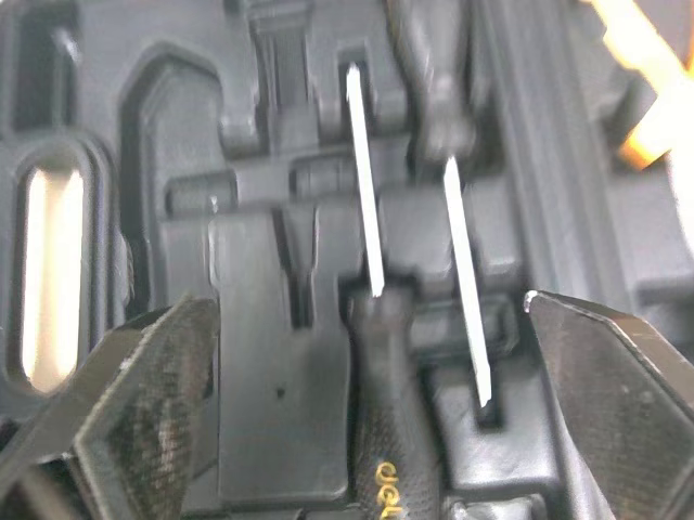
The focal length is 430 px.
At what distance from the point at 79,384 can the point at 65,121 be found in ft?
0.477

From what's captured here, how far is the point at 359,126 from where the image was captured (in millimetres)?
144

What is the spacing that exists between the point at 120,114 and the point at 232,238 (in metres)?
0.070

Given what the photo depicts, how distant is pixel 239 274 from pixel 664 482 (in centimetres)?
11.5

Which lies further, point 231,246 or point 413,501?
point 231,246

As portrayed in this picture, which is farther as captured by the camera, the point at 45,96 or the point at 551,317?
the point at 45,96

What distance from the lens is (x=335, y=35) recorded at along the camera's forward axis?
0.152m

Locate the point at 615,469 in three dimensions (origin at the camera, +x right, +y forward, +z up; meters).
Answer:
(0.045, 0.071, -0.035)

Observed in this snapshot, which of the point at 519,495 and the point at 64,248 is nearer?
the point at 519,495

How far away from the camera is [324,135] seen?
0.147m

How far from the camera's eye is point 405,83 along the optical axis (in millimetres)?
142

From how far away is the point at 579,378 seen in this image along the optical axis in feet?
0.266

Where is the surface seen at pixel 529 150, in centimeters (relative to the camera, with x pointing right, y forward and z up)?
(5.5, 12.8, 3.4)

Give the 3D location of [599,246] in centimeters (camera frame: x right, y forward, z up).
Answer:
(7.1, 12.0, 0.4)

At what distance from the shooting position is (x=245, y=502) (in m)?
0.123

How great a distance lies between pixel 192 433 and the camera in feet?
0.262

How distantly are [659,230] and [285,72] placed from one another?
0.132 metres

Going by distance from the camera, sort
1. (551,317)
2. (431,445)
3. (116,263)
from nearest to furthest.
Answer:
(551,317) < (431,445) < (116,263)

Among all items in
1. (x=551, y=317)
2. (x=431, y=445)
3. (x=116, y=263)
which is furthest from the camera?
(x=116, y=263)

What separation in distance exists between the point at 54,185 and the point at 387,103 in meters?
0.128

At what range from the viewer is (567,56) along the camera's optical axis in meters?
0.132

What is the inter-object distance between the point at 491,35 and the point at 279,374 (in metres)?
0.128

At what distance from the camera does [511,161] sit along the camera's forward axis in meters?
0.129
